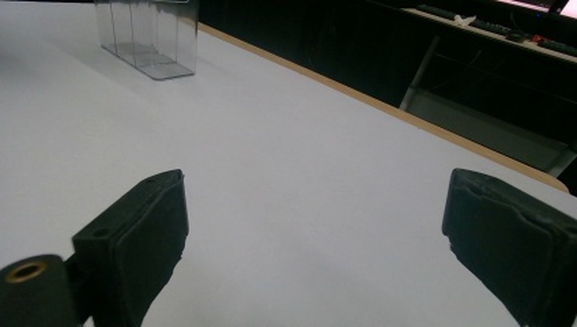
the spot at pixel (241,115) depth value: 0.322 metres.
range to the organizer at (146,37): 0.319 metres.
the spot at pixel (392,153) depth (from camera): 0.326 metres.
dist the spot at pixel (392,153) to the organizer at (146,37): 0.297 metres.
depth order the spot at pixel (437,94) vs the spot at pixel (355,299) - farther: The spot at pixel (437,94).
estimated depth of the spot at pixel (135,166): 0.219 metres.
dist the spot at pixel (241,115) to the spot at pixel (233,304): 0.212 metres.
